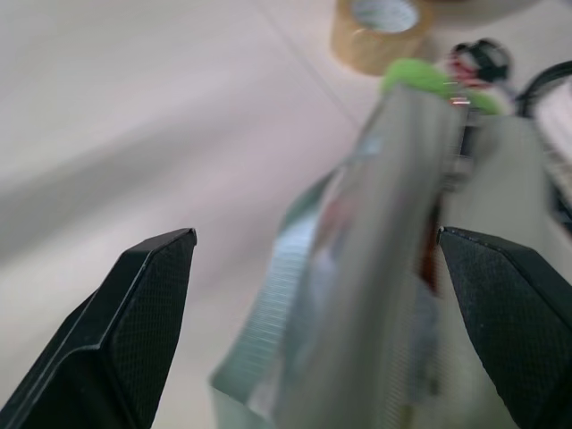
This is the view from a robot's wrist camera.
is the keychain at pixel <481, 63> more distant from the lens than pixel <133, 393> yes
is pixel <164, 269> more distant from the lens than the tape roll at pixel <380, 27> no
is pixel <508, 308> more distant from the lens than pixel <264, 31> no
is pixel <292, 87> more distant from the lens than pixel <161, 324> yes
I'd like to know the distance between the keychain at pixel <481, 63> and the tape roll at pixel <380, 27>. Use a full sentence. Taking depth into account, the keychain at pixel <481, 63> and the tape roll at pixel <380, 27> are 4.8 inches apart.
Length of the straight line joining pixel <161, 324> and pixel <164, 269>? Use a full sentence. Going straight from pixel <161, 324> to pixel <164, 269> covers 0.5 inches.
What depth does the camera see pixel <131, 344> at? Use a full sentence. The camera sees pixel <131, 344> at a depth of 2.5 inches.
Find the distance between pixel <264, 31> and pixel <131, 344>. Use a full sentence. The segment joining pixel <264, 31> and pixel <131, 344> has a length of 16.3 inches.
